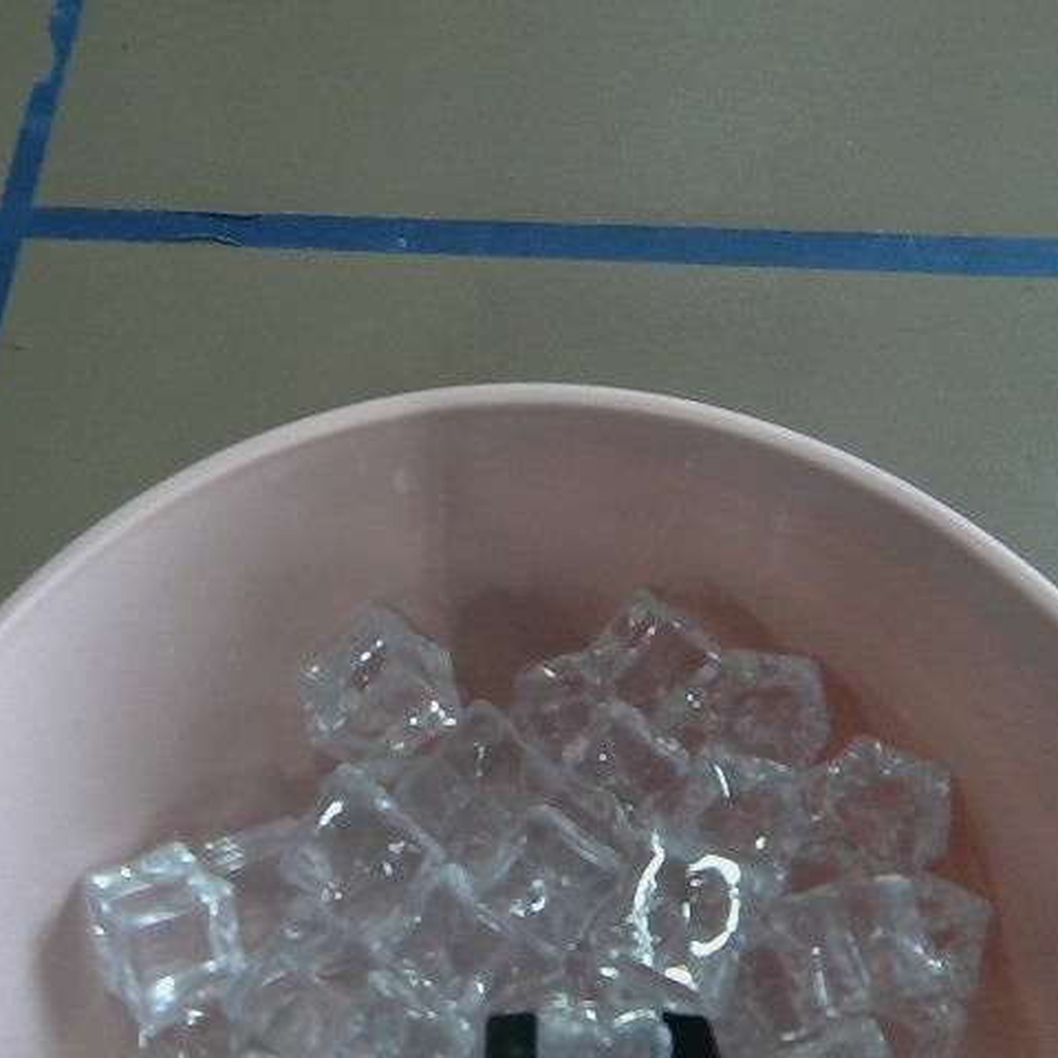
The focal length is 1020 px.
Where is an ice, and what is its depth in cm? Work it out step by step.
Position in the image: (380, 693)
Endpoints: (320, 746), (438, 646)
Size in pixels = sqrt((438 - 320)**2 + (746 - 646)**2) = 155 px
Physical size ~ 3.0 cm
Distance = focal length * physical size / size in pixels = 1020 * 3.0 / 155 = 19.7 cm
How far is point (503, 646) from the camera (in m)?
0.20
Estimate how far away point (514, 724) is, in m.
0.20
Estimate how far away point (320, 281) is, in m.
0.27
